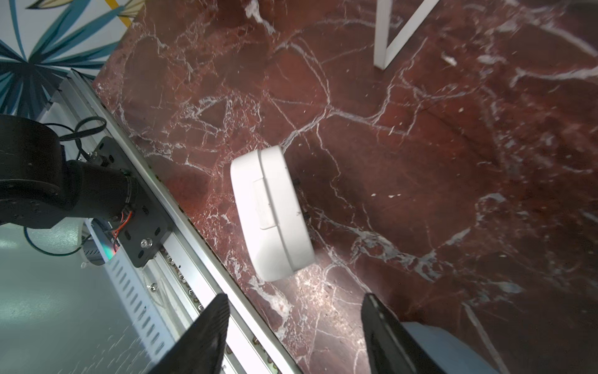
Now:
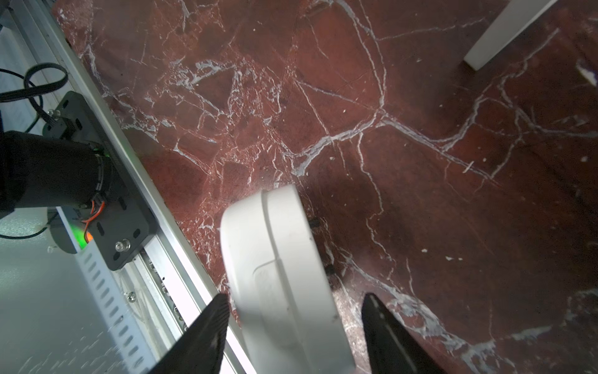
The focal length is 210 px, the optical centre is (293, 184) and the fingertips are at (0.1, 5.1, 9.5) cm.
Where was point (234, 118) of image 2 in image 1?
[229, 132]
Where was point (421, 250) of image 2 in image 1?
[371, 195]
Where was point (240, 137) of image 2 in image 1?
[234, 144]
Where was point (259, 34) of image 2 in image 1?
[242, 74]
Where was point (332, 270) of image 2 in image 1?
[311, 225]
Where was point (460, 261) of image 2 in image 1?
[399, 196]
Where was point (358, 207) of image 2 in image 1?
[322, 174]
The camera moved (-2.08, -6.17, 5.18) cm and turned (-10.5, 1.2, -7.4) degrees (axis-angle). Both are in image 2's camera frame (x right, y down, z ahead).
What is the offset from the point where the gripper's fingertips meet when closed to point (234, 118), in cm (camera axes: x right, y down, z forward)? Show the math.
Same point in image 1: (229, 132)
Lens distortion: small
Without the rotation = (229, 132) rotated by (10.5, -1.2, 7.4) degrees = (230, 79)
Disparity in y = 79 − 118 = -39 px
Pixels from centre = 79 − 184 = -105 px
Depth = (focal length × move down − pixels from centre × move ahead) / disparity = (210 × (-6.17) − (-105) × 5.18) / (-39) = (-1295.7 − (-543.9)) / (-39) = -751.8 / (-39) = 19.3 cm
Right of the camera ≈ -5.4 cm
Down from the camera ≈ -5.6 cm
From the fingertips = (right, down, depth) − fingertips = (-5.4, -5.6, 19.3) − (0.1, 5.1, 9.5) = (-5.5, -10.7, 9.8) cm
Would the fingertips close on that exact spot? no
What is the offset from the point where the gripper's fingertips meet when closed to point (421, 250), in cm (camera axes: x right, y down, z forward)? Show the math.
Same point in image 1: (371, 195)
Lens distortion: small
Without the rotation = (371, 195) rotated by (10.5, -1.2, 7.4) degrees = (367, 166)
Disparity in y = 166 − 250 = -84 px
Pixels from centre = 166 − 184 = -18 px
Depth = (focal length × move down − pixels from centre × move ahead) / disparity = (210 × (-6.17) − (-18) × 5.18) / (-84) = (-1295.7 − (-93.24)) / (-84) = -1202.46 / (-84) = 14.3 cm
Right of the camera ≈ 8.7 cm
Down from the camera ≈ 4.3 cm
From the fingertips = (right, down, depth) − fingertips = (8.7, 4.3, 14.3) − (0.1, 5.1, 9.5) = (8.6, -0.8, 4.8) cm
Would the fingertips close on that exact spot? no
